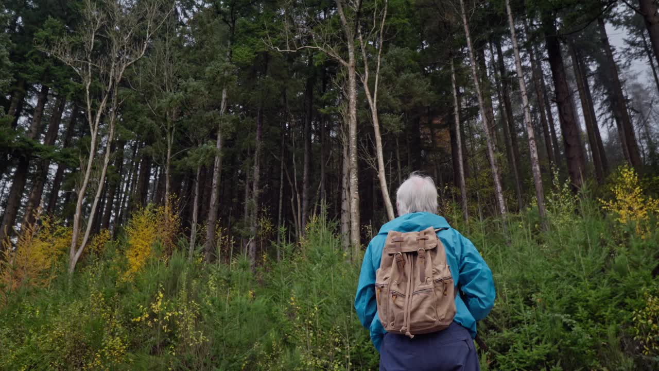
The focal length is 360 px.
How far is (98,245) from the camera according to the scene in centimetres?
1611

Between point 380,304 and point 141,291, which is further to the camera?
point 141,291

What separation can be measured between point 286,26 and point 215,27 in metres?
7.69

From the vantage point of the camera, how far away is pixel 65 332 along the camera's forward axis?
205 inches

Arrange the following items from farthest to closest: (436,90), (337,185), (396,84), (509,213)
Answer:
(337,185) > (436,90) > (396,84) > (509,213)

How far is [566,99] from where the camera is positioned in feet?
40.3

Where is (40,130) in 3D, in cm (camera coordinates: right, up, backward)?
(-1638, 311, -2045)

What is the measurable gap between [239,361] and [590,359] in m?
3.89

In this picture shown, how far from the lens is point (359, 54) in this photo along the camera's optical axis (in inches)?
537

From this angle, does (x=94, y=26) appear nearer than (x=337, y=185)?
Yes

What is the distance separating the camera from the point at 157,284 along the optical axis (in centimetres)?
690

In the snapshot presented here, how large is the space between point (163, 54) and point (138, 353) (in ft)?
47.1

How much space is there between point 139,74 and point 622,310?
18.4 metres

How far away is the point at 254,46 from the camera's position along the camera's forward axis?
1708cm

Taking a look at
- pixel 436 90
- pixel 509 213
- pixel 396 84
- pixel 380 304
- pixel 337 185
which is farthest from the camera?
pixel 337 185

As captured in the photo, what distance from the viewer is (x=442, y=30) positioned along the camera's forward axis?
17.7 meters

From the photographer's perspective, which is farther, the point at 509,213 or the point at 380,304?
the point at 509,213

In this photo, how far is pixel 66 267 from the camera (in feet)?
35.6

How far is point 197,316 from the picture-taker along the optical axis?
534cm

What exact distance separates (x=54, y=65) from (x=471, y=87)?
21.3m

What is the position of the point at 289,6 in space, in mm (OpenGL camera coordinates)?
(-1312, 5865, -11867)

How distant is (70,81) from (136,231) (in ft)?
33.3

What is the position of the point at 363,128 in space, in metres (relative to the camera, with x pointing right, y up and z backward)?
(1.83, 3.12, -19.64)
